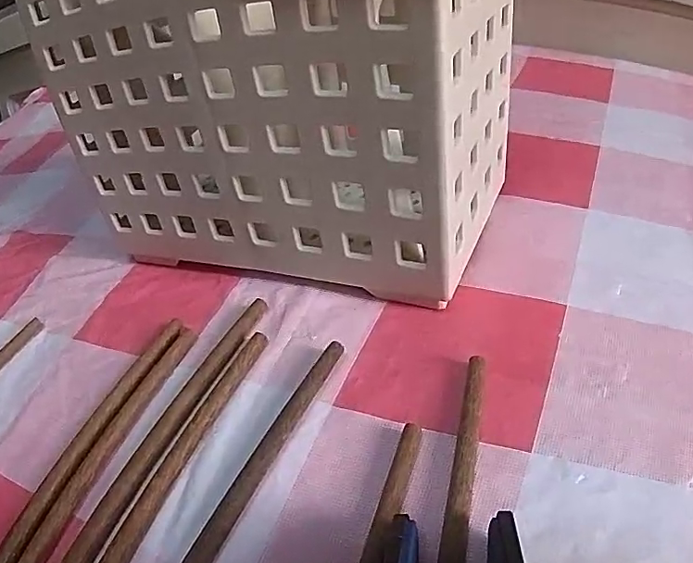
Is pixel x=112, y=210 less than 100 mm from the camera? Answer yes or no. no
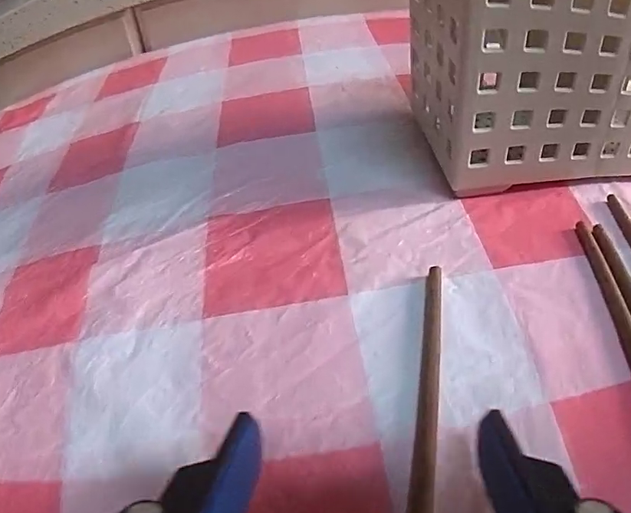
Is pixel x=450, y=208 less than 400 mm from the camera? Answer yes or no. yes
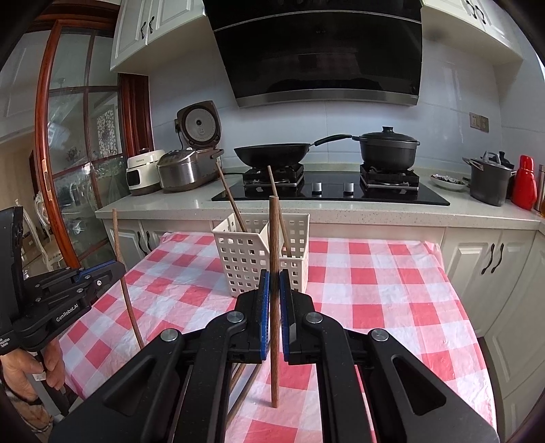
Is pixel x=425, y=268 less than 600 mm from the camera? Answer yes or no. yes
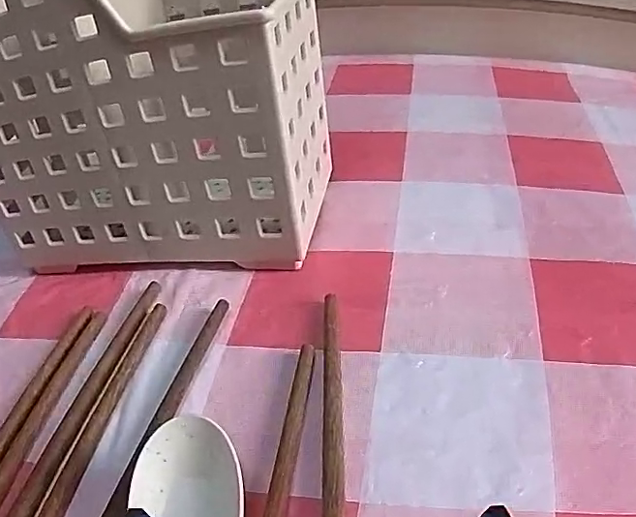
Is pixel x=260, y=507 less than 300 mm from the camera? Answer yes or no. yes
